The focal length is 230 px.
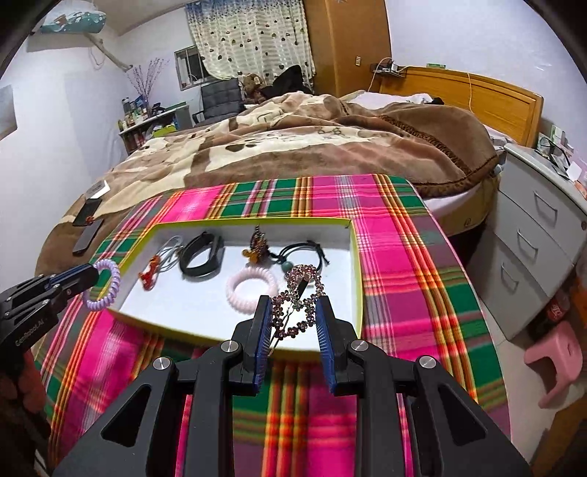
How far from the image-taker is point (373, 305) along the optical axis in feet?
0.651

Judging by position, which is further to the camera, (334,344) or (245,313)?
(245,313)

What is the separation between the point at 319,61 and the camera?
5.547 ft

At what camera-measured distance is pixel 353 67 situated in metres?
1.419

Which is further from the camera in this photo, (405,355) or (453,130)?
(453,130)

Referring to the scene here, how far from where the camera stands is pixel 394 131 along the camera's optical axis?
75.7 centimetres

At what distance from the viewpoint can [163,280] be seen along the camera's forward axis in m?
0.250

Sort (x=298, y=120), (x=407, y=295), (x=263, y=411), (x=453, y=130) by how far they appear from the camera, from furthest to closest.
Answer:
(x=298, y=120)
(x=453, y=130)
(x=407, y=295)
(x=263, y=411)

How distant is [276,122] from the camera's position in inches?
38.71

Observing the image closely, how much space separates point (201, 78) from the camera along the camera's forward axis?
6.279 ft

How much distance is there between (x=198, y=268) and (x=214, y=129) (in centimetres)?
113.3

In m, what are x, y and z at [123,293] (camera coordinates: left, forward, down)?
(0.218, 0.227, 0.061)

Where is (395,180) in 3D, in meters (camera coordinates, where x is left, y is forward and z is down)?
(-0.192, 0.375, -0.122)

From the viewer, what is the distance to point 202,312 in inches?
8.29

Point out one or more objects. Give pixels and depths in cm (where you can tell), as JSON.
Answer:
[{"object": "pink coil hair tie", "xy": [251, 288]}, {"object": "black band", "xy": [201, 257]}, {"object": "purple coil hair tie", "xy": [105, 284]}, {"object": "rhinestone hair clip", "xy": [299, 299], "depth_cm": 13.7}, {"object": "plaid cloth", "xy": [404, 257], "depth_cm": 23.7}, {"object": "pink stool", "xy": [558, 360]}]

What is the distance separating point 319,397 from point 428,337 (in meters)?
0.108

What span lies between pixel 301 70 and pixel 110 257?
260.8cm

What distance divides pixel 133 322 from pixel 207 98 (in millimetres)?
2609
